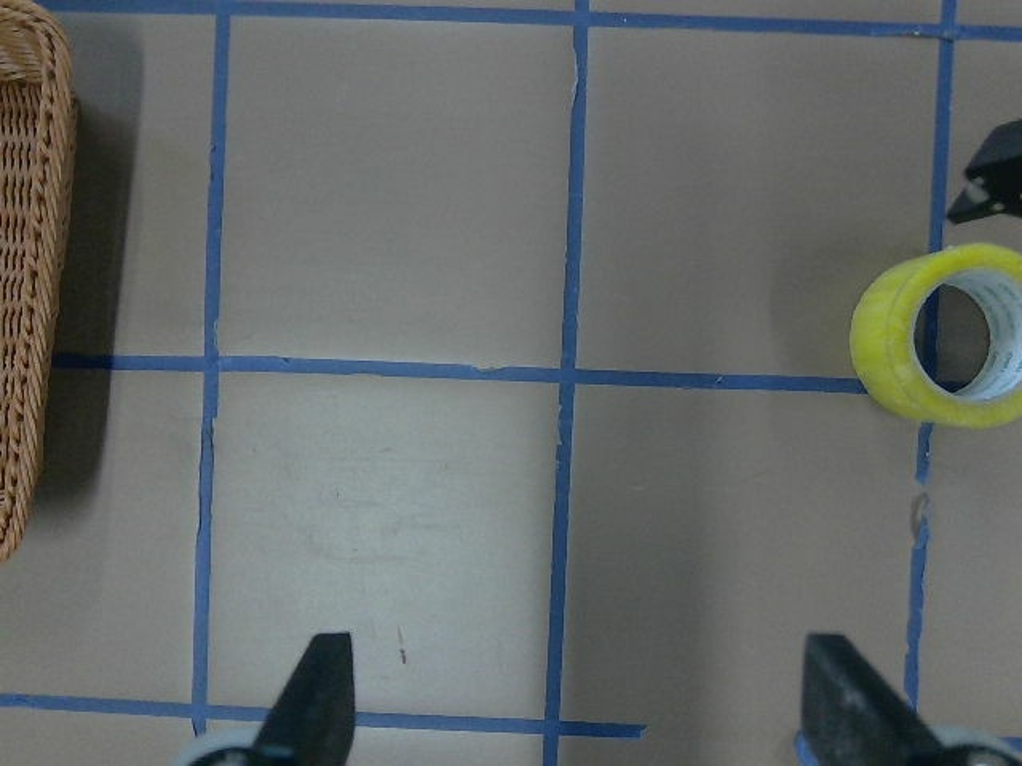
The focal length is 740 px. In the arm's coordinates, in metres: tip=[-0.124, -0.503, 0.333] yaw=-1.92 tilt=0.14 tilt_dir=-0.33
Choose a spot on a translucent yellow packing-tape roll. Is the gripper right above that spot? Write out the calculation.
Translucent yellow packing-tape roll: at (984, 272)
Going straight down, the gripper lands at: (540, 485)
Gap right in the image ≈ 0.273 m
Gap up in the image ≈ 0.131 m
Image right, in the arm's axes = (cos(yaw), sin(yaw)) = (cos(-1.92), sin(-1.92)) = (-0.342, -0.940)
Image up, in the arm's axes = (-sin(yaw), cos(yaw)) = (0.940, -0.342)
Move = gap right × image right + gap up × image up = 0.273 × (-0.342, -0.940) + 0.131 × (0.940, -0.342) = (0.030, -0.301) m
New position = tip + move = (-0.124, -0.503) + (0.030, -0.301) = (-0.094, -0.804) m
Distance to move = √(0.030² + (-0.301)²) = 0.302 m
Lined up (within 0.02 m)? 0.302 ≥ 0.02, so no
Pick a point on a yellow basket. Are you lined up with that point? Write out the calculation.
Yellow basket: at (29, 327)
Going straight down, the gripper lands at: (540, 485)
Gap right in the image ≈ -0.303 m
Gap up in the image ≈ 0.106 m
Image right, in the arm's axes = (cos(yaw), sin(yaw)) = (cos(-1.92), sin(-1.92)) = (-0.342, -0.940)
Image up, in the arm's axes = (-sin(yaw), cos(yaw)) = (0.940, -0.342)
Move = gap right × image right + gap up × image up = -0.303 × (-0.342, -0.940) + 0.106 × (0.940, -0.342) = (0.203, 0.249) m
New position = tip + move = (-0.124, -0.503) + (0.203, 0.249) = (0.079, -0.254) m
Distance to move = √(0.203² + 0.249²) = 0.321 m
Lined up (within 0.02 m)? 0.321 ≥ 0.02, so no
